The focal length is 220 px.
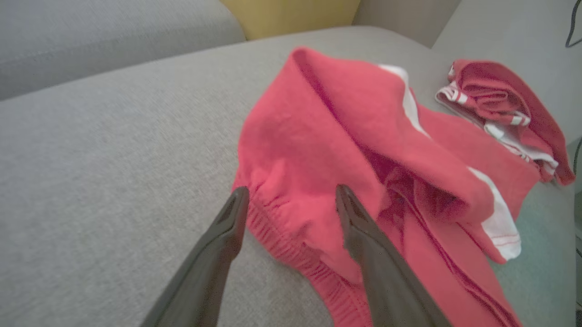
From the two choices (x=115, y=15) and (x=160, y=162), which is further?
(x=115, y=15)

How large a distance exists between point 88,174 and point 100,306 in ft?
0.27

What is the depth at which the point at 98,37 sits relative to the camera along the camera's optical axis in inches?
12.24

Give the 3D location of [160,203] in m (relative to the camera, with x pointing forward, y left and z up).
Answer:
(0.133, 0.079, -0.018)

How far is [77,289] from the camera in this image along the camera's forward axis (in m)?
0.10

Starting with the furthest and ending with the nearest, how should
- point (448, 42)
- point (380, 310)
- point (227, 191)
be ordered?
1. point (448, 42)
2. point (227, 191)
3. point (380, 310)

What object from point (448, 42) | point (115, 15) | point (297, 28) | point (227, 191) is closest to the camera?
point (227, 191)

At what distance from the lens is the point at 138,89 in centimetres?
19.7

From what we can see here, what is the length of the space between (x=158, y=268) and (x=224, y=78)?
0.617 feet

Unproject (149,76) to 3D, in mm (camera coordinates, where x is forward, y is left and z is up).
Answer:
(215, 140, 96)

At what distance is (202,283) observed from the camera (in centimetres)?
6.0

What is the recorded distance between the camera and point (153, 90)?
0.20 m

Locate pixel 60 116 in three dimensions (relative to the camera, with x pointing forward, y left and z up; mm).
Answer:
(163, 179, 44)

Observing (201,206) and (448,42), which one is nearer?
(201,206)

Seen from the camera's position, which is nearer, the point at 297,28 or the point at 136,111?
the point at 136,111

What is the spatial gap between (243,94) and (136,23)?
289 mm

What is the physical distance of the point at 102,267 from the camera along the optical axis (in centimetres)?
10.8

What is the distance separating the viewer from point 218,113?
19.2cm

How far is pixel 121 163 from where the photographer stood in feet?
0.47

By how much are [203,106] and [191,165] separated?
69 millimetres

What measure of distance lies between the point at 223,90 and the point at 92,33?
0.27 metres

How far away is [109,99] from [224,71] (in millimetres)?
111

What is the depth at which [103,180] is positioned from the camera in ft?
0.44
